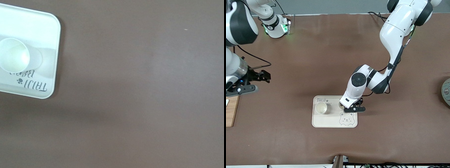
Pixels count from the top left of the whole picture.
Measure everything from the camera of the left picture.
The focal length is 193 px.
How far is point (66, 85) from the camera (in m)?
0.521
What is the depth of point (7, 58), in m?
0.455
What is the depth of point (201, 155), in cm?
55.8
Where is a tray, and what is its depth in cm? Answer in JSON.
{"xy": [39, 88], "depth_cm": 52.0}
